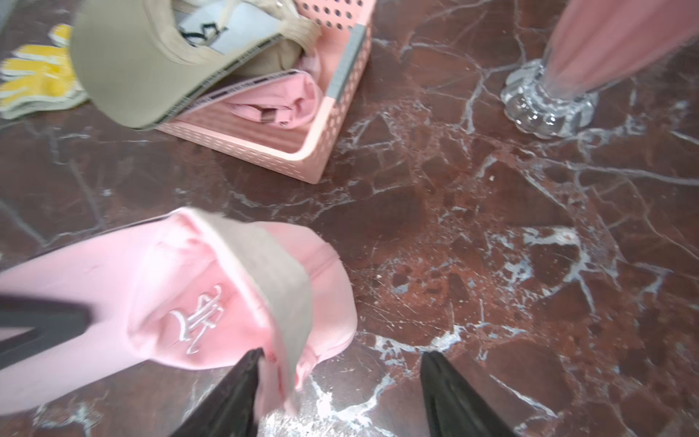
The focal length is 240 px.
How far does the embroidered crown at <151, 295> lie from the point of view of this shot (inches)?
5.5 inches
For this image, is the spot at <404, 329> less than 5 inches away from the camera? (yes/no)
No
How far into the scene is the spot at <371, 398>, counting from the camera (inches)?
9.4 inches
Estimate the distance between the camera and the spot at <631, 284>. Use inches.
9.1 inches
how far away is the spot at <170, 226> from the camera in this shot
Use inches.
5.1 inches
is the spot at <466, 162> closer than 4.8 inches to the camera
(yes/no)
No
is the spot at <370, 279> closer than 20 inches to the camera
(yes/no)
Yes
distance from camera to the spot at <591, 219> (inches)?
9.7 inches
